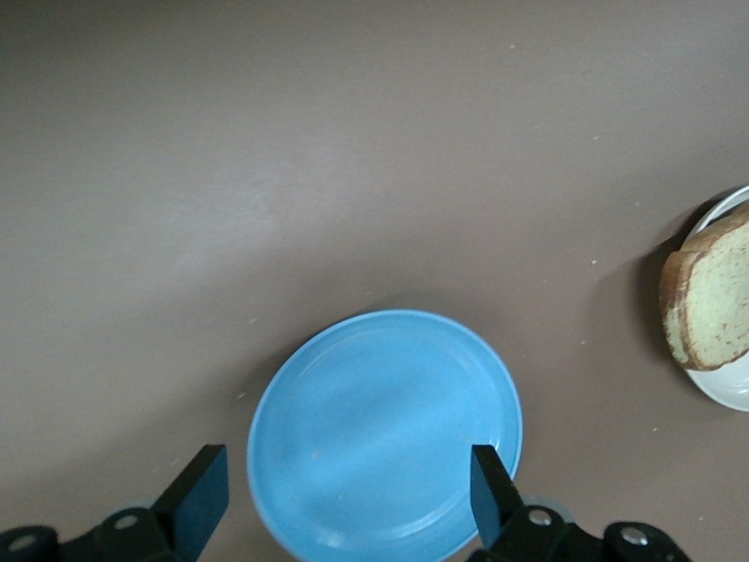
1. Need the left-right offset of the blue plate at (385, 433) wrt the fingertips. Report lengths in centimetres. Positive means right.
+1.5
2. How much does the wrist need to advance for the fingertips to be even with the blue plate? Report lengths in centimetres.
16.8
